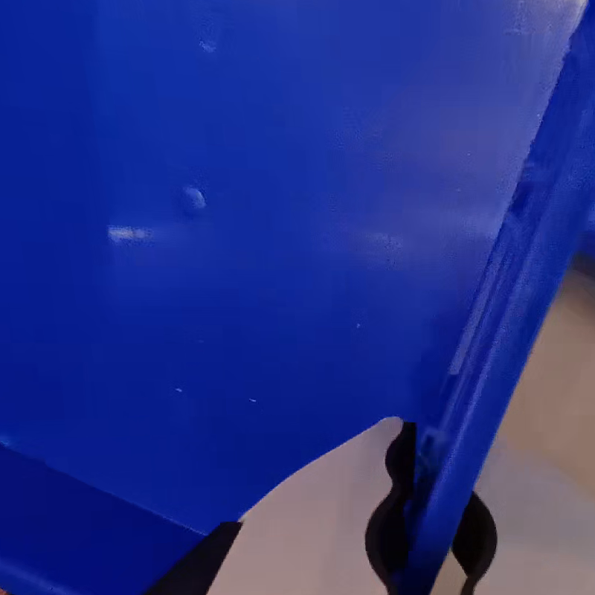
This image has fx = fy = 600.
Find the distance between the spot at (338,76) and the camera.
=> Its depth is about 17.3 centimeters.
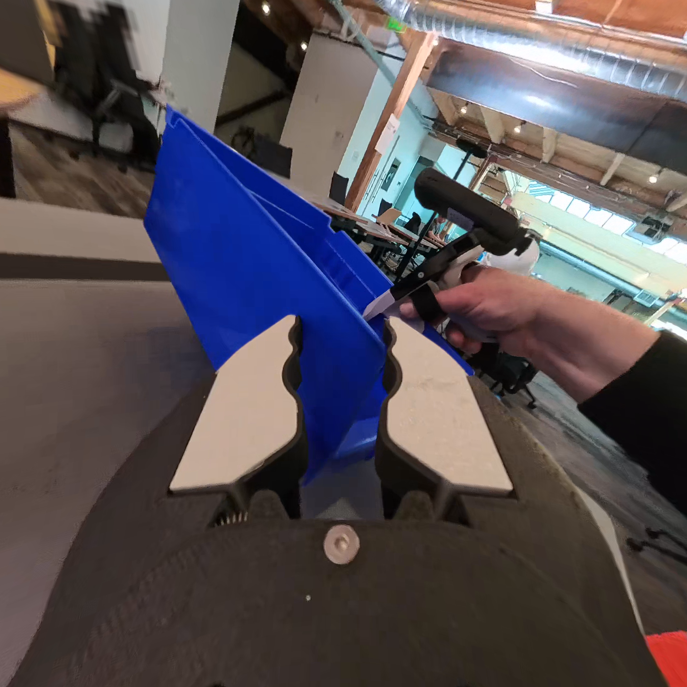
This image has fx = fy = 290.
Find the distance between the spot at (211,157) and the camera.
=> Its depth is about 18.2 centimeters.
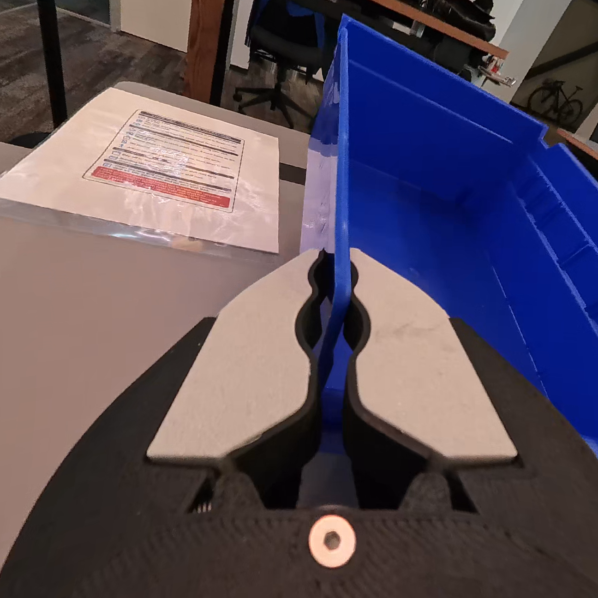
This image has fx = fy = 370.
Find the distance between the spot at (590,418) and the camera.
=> Its depth is about 21.2 centimeters.
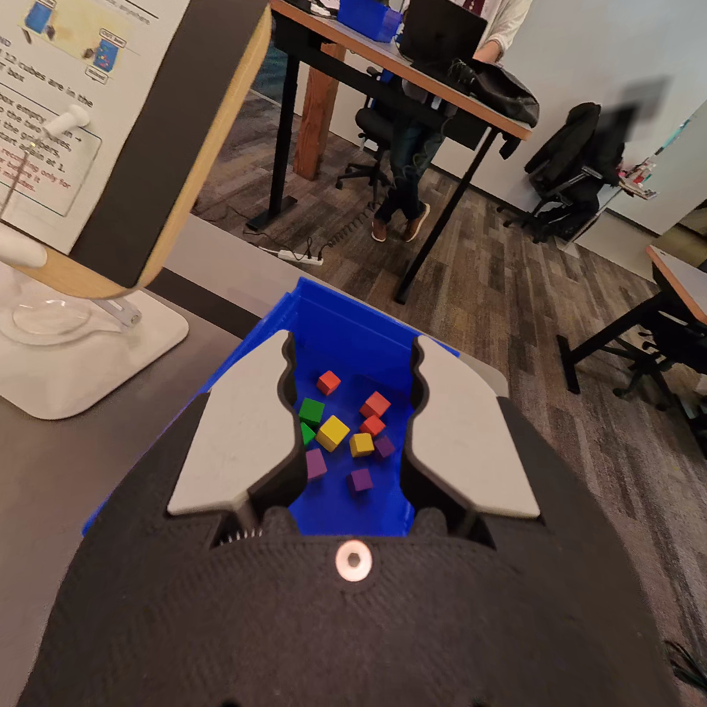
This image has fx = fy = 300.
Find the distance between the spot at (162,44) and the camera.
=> Its depth is about 17.5 centimeters.
